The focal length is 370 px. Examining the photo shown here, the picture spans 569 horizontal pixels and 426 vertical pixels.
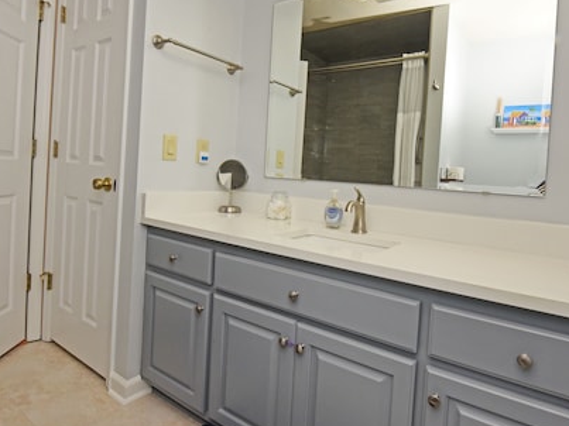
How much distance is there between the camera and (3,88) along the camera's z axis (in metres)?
1.78

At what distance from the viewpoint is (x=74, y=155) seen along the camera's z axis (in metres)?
1.96

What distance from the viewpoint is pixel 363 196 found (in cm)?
165

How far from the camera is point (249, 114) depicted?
2.04m

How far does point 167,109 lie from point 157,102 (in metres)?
0.06

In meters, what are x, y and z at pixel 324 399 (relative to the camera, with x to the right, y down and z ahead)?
(0.12, 0.56, 1.17)

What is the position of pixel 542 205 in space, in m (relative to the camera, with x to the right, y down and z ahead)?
(0.91, -0.03, 1.28)

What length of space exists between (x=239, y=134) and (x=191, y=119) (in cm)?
33

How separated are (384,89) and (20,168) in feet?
6.20

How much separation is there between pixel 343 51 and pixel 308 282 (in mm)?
1128

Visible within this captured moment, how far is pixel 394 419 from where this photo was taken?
1.04 metres

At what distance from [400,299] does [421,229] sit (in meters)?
0.57

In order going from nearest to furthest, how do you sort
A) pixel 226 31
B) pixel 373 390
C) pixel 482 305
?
pixel 482 305 < pixel 373 390 < pixel 226 31

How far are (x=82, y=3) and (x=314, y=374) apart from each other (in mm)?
2090

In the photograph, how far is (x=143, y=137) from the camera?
1.62m

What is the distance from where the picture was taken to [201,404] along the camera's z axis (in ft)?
4.99

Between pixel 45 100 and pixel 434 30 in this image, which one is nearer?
pixel 434 30

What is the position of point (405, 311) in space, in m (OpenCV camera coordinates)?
(0.32, 0.26, 1.00)

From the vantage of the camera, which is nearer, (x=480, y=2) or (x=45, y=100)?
(x=480, y=2)

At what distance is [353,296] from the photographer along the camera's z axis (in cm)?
109

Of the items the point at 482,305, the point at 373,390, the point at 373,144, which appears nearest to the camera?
the point at 482,305

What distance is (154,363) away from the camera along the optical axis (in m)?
1.70

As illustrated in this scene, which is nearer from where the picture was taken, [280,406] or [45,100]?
[280,406]
